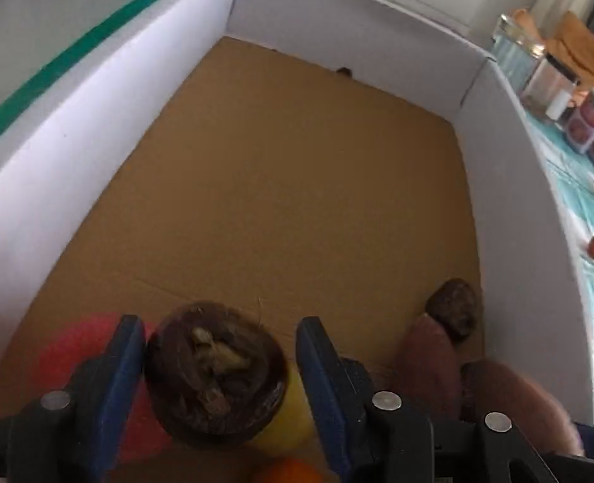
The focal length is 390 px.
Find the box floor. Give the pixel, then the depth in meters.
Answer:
(318, 147), 0.313 meters

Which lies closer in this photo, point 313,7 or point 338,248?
point 338,248

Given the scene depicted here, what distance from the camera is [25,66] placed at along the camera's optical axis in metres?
1.120

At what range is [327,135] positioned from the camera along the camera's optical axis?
0.325 metres

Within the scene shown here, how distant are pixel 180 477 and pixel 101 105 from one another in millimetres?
191

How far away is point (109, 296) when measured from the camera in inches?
7.46

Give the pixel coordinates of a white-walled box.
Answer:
(95, 159)

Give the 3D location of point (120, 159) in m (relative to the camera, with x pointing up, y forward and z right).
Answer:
(0.054, 0.234, -0.115)

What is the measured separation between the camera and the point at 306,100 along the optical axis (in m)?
0.346

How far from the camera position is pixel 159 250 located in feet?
0.707

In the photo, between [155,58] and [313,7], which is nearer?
[155,58]

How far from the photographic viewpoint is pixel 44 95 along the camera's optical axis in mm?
135

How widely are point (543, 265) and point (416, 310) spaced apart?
93mm

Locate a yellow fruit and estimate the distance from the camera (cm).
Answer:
[285, 428], 14.8 cm

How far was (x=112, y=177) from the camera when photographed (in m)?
0.231

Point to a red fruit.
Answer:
(71, 356)

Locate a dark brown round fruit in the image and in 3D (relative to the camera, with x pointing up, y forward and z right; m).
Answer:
(215, 375), at (-0.032, 0.089, -0.019)

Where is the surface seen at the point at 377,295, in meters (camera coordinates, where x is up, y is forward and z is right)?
(-0.035, 0.251, 0.053)

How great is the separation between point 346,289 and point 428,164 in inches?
6.89

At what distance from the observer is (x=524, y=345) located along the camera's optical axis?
21.3 cm

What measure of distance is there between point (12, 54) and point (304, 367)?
172.2 cm

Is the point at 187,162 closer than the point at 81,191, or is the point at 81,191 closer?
the point at 81,191
